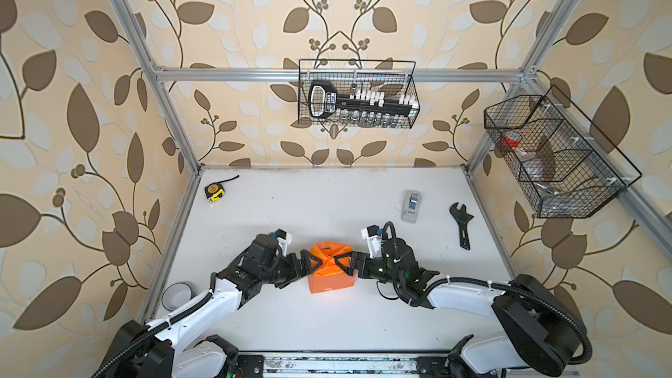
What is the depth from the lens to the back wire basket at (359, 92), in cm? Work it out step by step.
Opposite edges: (358, 126), (360, 59)
Physical size: about 21.7 cm
Size in the image = sqrt((360 - 358)^2 + (126 - 59)^2) = 67 px
Focal length: about 290 px
Depth = focal length * physical size / size in the image = 290 * 21.7 / 67 = 93.9 cm
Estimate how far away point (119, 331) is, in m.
0.435
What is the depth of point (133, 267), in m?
0.866
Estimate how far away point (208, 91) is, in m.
1.003
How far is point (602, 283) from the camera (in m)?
0.696
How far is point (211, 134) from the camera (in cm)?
114.0
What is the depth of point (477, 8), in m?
0.795
